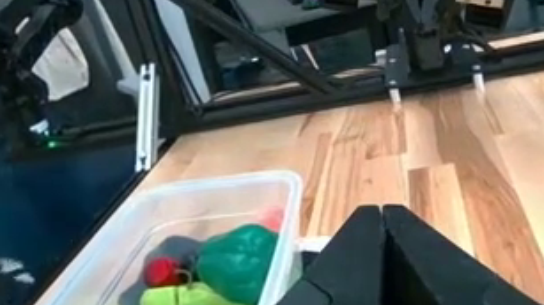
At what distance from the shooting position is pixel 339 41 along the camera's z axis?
1133mm

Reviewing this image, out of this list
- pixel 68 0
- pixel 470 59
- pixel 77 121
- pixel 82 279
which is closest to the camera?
pixel 82 279

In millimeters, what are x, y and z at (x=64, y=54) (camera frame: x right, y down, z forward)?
(-628, -304, 1827)

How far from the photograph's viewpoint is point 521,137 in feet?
1.74

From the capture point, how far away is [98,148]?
854mm

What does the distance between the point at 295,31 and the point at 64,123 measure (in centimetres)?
45.5

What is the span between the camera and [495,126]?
0.57 meters

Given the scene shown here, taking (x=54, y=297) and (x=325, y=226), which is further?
(x=325, y=226)

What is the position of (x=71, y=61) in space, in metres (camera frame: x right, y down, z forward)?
(-0.610, -0.284, 1.837)

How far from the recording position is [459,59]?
71.1cm

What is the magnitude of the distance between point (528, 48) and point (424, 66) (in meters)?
0.14

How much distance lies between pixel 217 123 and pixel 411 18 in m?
0.35

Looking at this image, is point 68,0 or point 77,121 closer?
point 77,121

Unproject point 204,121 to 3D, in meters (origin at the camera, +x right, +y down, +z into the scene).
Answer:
(-0.089, -0.043, 0.799)

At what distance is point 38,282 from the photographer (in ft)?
1.72

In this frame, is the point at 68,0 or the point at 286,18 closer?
the point at 68,0

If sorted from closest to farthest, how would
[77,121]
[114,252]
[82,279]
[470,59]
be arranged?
[82,279]
[114,252]
[470,59]
[77,121]

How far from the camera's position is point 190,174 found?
2.182 ft

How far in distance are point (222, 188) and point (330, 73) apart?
1.527 ft

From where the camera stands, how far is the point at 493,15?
563 millimetres

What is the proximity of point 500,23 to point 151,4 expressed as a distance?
0.43 m

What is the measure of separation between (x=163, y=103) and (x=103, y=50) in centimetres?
116.8

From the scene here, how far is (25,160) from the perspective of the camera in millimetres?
868
